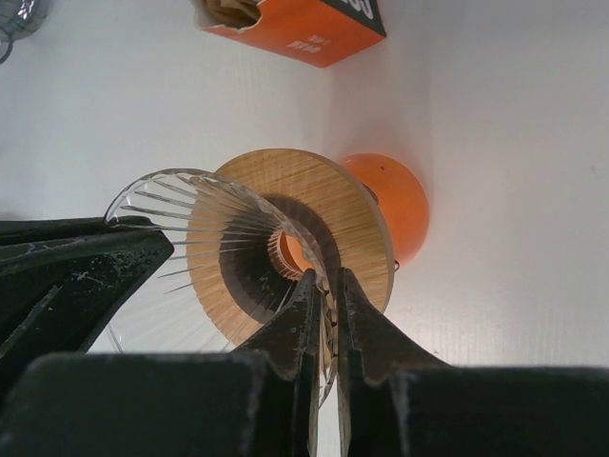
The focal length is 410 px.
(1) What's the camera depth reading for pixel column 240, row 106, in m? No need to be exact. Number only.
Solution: 0.33
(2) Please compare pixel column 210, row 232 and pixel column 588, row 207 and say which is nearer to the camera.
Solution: pixel column 210, row 232
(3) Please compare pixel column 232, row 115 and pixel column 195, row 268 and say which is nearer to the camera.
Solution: pixel column 195, row 268
